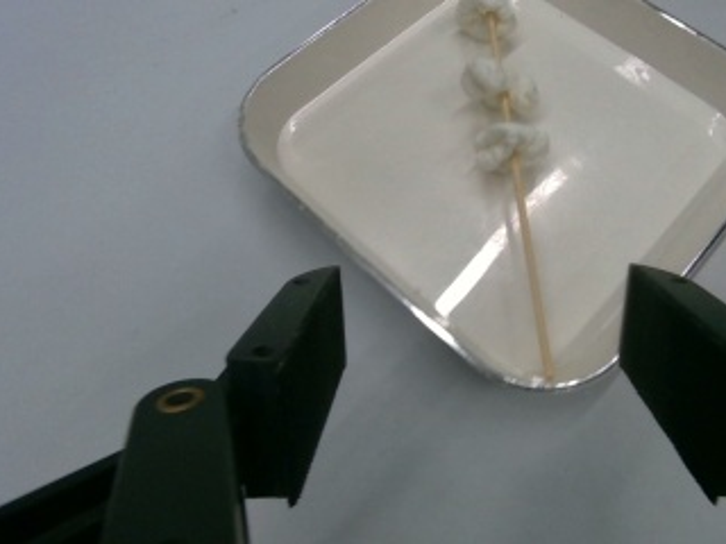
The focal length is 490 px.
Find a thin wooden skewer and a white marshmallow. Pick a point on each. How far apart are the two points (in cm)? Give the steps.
Thin wooden skewer: pixel (545, 343), depth: about 15.4 cm
White marshmallow: pixel (509, 139), depth: about 18.2 cm
Offset in the image plane: about 7.2 cm
Depth offset = 18.2 - 15.4 = 2.8 cm
Distance = sqrt(offset in the image plane^2 + depth offset^2) = sqrt(7.2^2 + 2.8^2) = 7.7 cm
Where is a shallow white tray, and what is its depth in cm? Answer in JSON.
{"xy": [663, 119], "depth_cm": 18.8}
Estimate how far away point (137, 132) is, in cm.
18.5
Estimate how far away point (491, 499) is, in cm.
13.8
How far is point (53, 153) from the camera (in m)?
0.181
